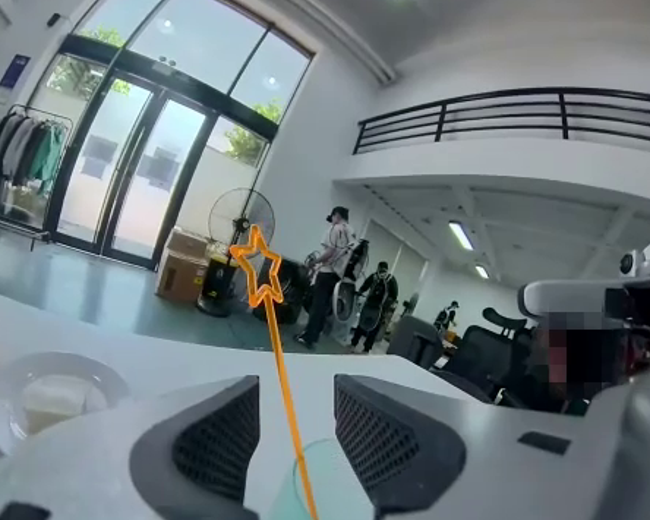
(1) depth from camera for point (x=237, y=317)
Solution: ~2527 mm
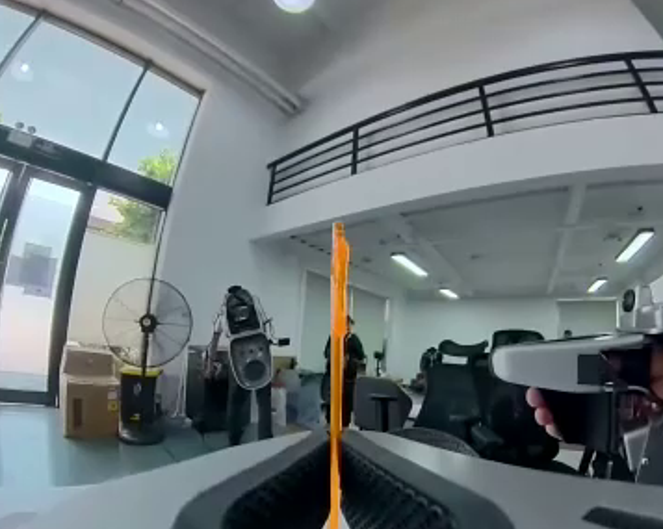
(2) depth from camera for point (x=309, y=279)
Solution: ~5247 mm
